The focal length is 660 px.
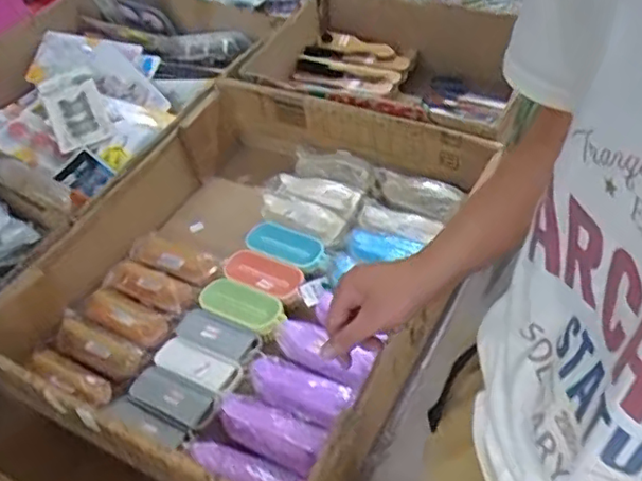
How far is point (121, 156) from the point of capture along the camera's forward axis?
43.07 inches

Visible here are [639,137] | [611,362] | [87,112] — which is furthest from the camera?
[87,112]

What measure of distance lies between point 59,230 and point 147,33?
1.484ft

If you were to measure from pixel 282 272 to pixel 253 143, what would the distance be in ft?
0.96

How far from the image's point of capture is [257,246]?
0.96 metres

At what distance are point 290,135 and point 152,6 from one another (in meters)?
0.35

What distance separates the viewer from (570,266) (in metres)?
0.39

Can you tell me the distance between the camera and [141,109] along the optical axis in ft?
3.77

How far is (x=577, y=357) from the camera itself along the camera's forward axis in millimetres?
391

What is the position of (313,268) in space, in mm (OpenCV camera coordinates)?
(-11, 39, 922)

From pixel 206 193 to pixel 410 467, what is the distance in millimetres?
606

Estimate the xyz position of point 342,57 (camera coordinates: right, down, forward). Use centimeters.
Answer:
(3.9, -32.6, 117.3)

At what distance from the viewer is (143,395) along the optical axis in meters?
0.82

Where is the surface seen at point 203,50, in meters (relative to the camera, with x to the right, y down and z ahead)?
(-0.208, -0.337, 1.166)

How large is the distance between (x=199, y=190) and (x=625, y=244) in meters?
0.85

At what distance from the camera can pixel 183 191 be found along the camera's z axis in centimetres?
106.6

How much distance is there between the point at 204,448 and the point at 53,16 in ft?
2.80

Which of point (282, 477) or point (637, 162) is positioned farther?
point (282, 477)

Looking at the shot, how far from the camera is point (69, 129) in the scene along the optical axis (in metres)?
1.12

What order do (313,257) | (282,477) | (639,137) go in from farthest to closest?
(313,257) > (282,477) > (639,137)

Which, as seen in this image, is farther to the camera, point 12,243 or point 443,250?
point 12,243

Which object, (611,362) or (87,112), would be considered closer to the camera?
(611,362)

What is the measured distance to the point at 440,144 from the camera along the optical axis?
95.2 cm
